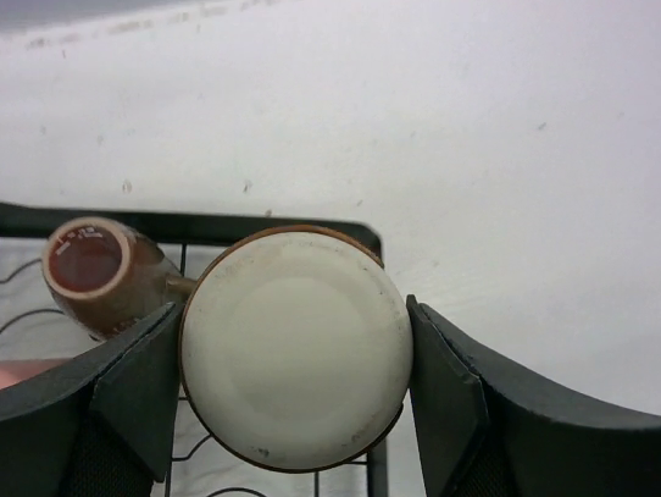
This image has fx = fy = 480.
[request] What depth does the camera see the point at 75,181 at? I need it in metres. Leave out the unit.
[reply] 0.35
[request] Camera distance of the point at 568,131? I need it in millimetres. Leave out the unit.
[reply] 414
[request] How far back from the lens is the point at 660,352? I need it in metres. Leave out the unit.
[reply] 0.36
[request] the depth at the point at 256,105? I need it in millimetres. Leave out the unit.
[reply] 388
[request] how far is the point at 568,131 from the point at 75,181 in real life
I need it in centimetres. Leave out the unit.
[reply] 40
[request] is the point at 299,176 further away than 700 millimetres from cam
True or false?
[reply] False
